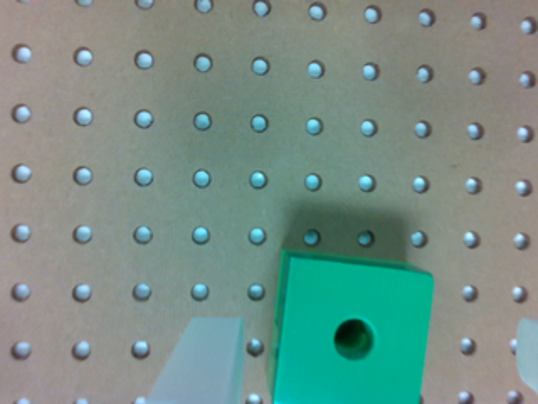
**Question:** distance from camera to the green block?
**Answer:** Approx. 23.0cm.

